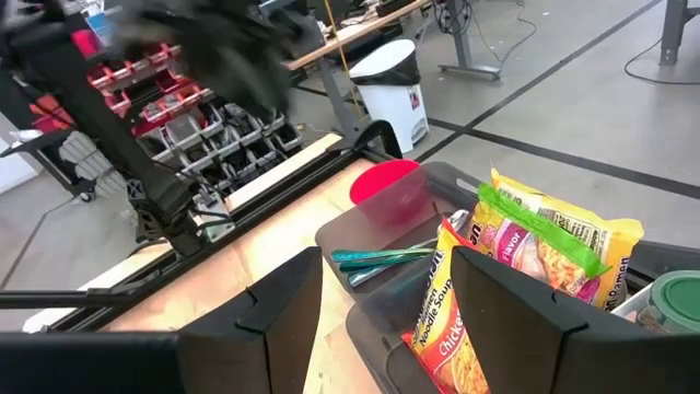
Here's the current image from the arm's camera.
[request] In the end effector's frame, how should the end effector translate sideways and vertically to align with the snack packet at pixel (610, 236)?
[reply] Right: 0.163 metres and down: 0.050 metres
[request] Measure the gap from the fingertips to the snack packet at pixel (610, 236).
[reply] 0.207 metres
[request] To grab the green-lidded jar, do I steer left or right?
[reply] Right
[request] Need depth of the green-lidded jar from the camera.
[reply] 0.205 metres
